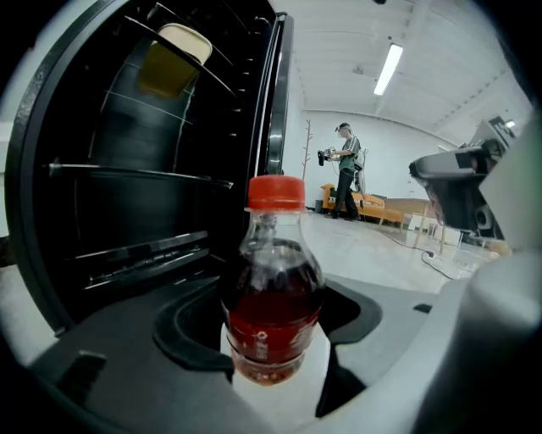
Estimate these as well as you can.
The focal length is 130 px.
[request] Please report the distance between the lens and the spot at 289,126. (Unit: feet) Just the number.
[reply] 7.2
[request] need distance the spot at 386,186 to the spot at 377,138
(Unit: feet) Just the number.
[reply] 4.1
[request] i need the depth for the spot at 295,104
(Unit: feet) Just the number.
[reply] 7.6
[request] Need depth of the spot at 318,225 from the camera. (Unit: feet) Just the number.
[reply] 4.6
